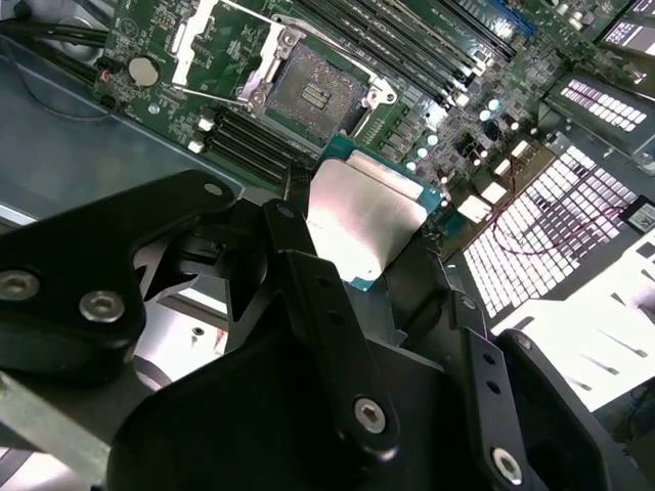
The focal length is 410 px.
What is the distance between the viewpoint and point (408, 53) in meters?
0.280

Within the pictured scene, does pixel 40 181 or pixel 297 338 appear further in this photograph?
pixel 40 181

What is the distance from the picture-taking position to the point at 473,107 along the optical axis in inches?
11.86

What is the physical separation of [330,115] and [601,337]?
1.363 feet

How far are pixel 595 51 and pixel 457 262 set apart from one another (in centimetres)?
17.1

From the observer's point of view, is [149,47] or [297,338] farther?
[149,47]

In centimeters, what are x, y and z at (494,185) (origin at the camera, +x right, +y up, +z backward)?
(12.9, 4.4, -30.9)

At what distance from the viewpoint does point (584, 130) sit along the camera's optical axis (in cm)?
26.8

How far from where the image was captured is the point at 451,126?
310 millimetres

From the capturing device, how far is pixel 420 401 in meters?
0.078

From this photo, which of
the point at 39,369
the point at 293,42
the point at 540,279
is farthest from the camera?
the point at 293,42

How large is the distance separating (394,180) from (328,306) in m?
0.073

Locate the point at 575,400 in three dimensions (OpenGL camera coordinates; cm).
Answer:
(5.8, -3.6, -9.3)

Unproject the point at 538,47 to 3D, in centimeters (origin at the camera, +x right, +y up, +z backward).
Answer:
(14.7, 13.5, -27.7)

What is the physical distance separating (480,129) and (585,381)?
15.83 inches

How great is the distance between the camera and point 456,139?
31.6 cm

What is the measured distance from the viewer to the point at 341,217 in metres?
0.145

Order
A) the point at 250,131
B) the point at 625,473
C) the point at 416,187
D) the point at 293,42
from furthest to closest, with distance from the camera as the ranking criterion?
the point at 250,131 → the point at 293,42 → the point at 416,187 → the point at 625,473

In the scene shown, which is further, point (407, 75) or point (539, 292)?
point (407, 75)

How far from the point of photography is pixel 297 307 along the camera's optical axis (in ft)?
0.253

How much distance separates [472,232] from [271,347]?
0.949 feet

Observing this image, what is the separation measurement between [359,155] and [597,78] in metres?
0.216

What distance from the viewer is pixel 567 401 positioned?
0.091m
